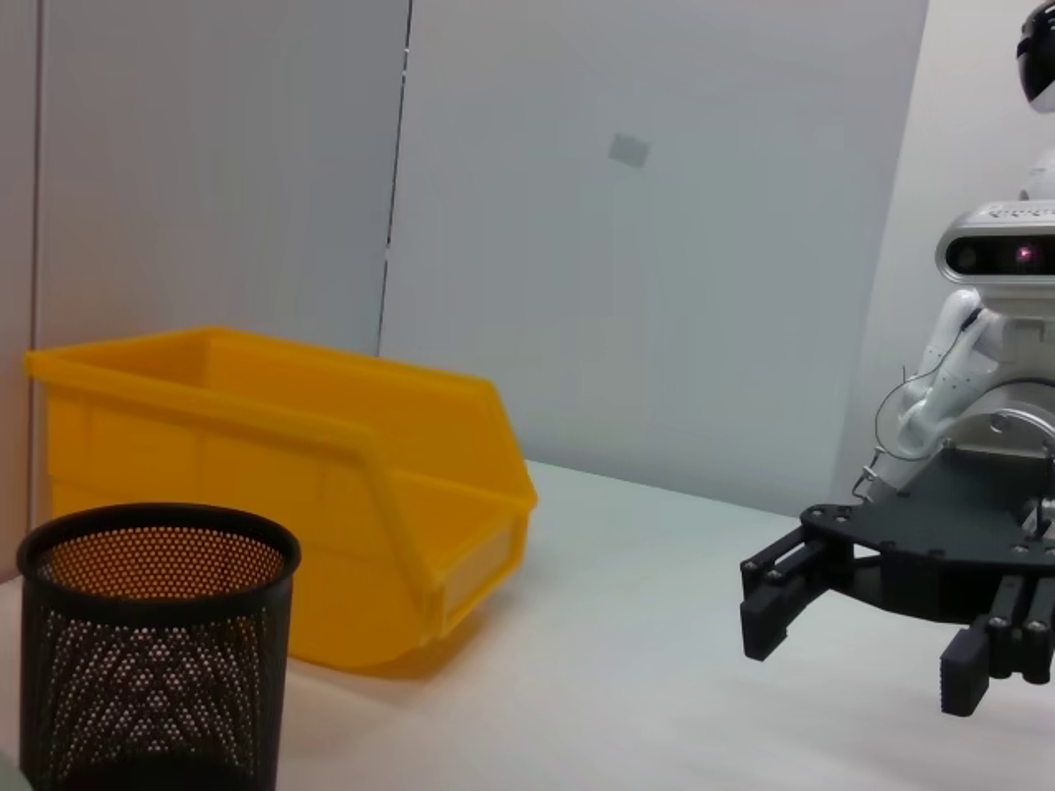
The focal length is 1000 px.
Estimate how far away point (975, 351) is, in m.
1.680
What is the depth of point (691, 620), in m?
0.560
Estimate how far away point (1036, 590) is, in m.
0.323
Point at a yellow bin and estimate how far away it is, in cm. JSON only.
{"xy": [281, 478], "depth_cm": 44.0}
